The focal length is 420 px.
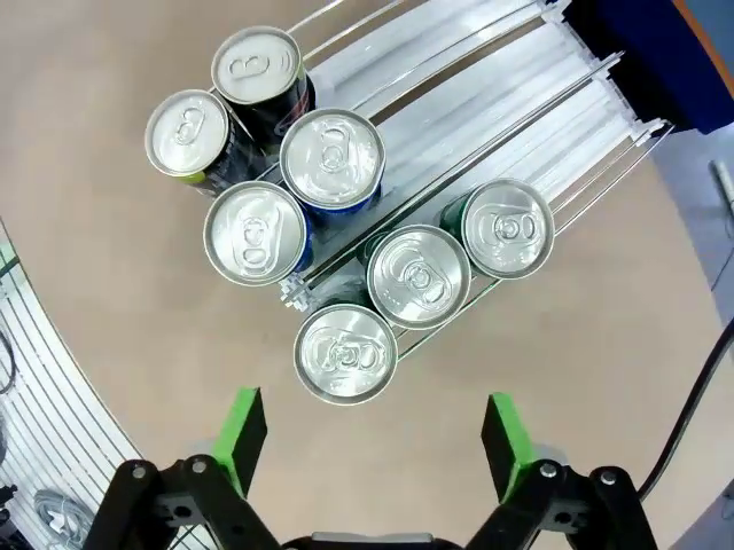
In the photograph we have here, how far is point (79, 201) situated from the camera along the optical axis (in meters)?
0.327

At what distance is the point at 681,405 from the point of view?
14.44 inches

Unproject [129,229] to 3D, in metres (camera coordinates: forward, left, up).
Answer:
(0.331, 0.213, 0.052)

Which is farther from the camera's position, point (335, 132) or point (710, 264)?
point (710, 264)

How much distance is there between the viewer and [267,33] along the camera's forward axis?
204 millimetres

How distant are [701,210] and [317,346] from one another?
181.8 centimetres

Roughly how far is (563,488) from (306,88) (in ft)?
0.822

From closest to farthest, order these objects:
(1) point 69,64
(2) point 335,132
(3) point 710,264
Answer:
(2) point 335,132
(1) point 69,64
(3) point 710,264

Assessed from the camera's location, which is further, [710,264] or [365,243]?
[710,264]

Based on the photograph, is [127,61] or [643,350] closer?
[127,61]

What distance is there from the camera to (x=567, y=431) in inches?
14.19

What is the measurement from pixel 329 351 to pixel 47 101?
410 millimetres

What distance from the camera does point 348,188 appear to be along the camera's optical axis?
19.7cm

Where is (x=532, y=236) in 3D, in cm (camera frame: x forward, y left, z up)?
(20.3, -8.8, 2.6)

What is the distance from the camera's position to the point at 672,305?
0.356m

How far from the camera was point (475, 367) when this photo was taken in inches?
13.82

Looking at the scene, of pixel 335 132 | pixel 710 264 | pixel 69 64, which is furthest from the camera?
pixel 710 264

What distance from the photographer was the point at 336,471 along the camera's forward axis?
355 mm

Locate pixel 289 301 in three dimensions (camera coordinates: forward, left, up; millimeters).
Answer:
(332, 61, -12)

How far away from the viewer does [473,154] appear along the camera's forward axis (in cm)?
33.1

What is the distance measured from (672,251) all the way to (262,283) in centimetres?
40.8

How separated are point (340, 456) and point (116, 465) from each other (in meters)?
0.375

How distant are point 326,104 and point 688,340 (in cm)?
45.1
